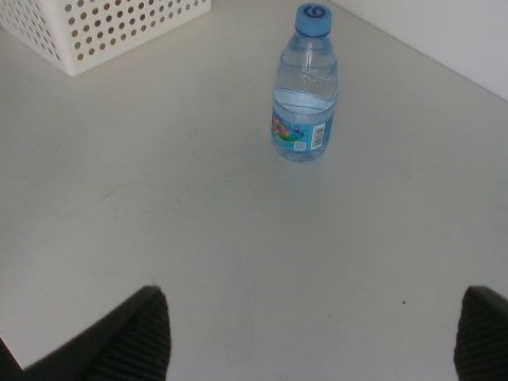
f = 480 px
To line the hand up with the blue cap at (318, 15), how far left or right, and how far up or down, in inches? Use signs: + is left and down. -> -0.6, -2.7
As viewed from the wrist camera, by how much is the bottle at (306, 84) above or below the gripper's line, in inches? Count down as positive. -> -0.4
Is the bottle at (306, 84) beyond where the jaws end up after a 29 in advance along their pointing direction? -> no
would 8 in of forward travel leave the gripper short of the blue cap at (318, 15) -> yes
